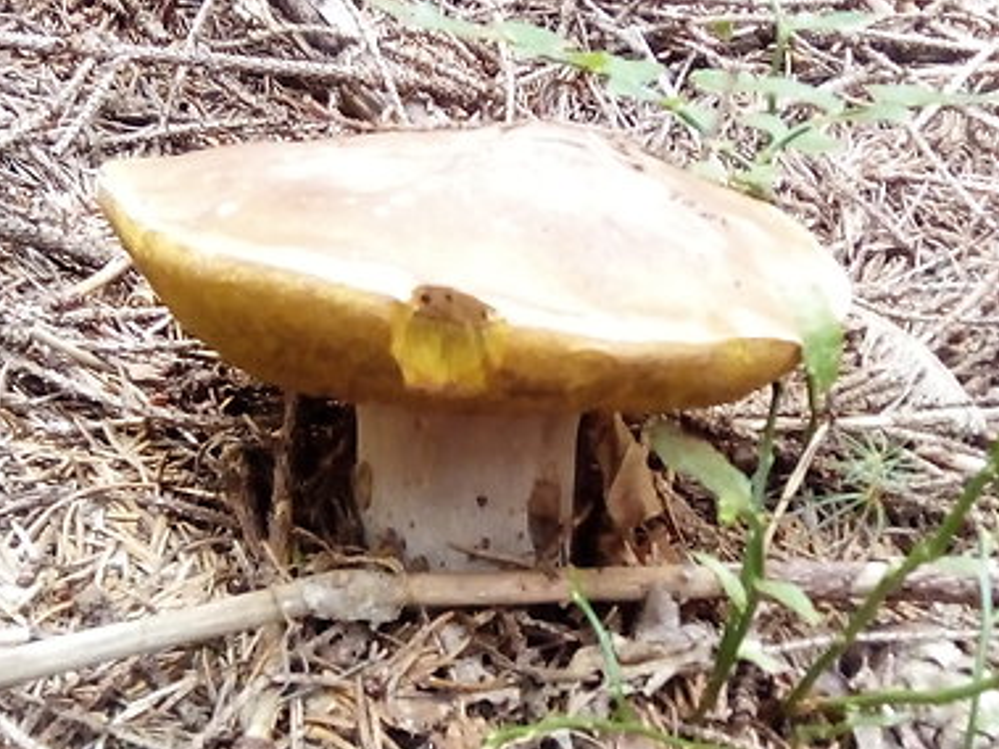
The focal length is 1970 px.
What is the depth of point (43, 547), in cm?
43.9
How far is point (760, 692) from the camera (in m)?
0.42
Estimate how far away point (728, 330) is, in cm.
37.4
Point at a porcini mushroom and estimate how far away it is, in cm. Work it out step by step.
Position in the image: (475, 307)
Endpoints: (138, 265), (839, 323)
Apparent span = √((839 - 138)² + (323 - 265)²) = 703 px
True span ≈ 13.8 cm
Depth = focal length × true span / apparent span = 1970 × 13.8 / 703 = 38.7 cm
